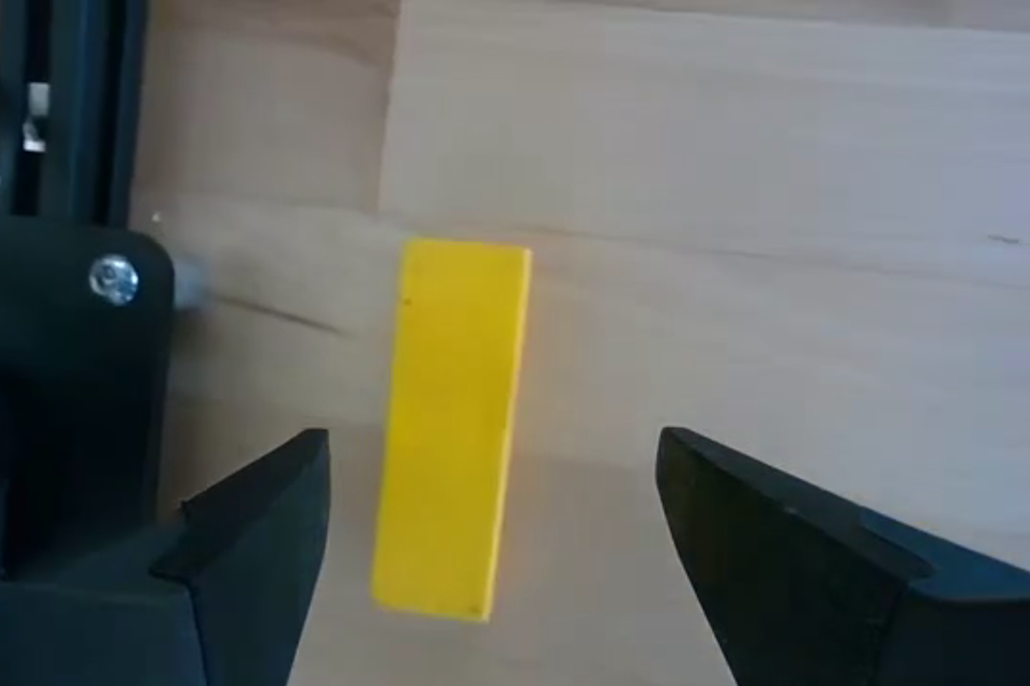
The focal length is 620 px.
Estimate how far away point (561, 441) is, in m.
0.140
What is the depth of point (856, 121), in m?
0.126
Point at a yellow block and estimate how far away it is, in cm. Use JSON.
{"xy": [462, 309], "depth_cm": 13.2}
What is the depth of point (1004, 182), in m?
0.122
